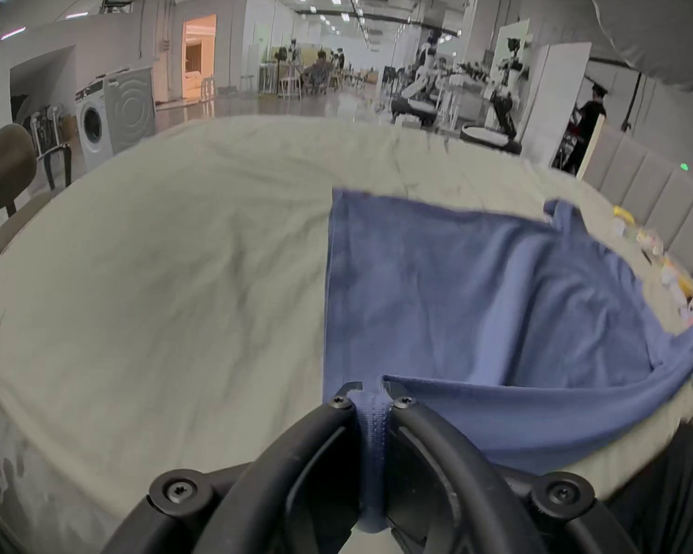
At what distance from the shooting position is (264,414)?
170 mm

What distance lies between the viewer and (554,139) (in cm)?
196.9

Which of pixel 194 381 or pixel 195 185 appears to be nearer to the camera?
pixel 194 381

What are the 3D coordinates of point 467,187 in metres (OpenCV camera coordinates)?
(0.264, -0.198, 0.516)

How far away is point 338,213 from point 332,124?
63.8 centimetres

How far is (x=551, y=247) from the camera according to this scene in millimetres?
374

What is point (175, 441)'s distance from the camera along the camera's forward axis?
0.471ft

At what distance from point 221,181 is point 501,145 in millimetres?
2878

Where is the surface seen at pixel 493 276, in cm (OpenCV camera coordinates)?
(18.1, 0.0, 29.2)

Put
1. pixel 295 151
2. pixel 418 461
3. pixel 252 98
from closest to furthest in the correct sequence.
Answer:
pixel 418 461
pixel 295 151
pixel 252 98

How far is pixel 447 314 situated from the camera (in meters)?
0.244

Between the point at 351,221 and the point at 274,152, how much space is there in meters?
0.338

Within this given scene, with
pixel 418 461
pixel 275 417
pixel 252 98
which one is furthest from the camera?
pixel 252 98

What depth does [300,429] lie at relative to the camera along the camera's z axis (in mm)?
75

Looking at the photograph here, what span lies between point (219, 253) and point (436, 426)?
0.951ft

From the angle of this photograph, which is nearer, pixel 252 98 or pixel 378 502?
pixel 378 502

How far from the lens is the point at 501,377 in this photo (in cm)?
19.2

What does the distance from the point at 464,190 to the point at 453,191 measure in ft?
0.124

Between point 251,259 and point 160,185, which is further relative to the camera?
point 160,185

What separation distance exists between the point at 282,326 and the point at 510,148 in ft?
10.154

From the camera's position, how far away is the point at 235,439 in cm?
15.4

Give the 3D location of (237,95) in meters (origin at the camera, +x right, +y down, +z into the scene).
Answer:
(-2.699, -4.234, 4.944)

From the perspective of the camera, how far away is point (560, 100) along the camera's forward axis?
177.1 cm
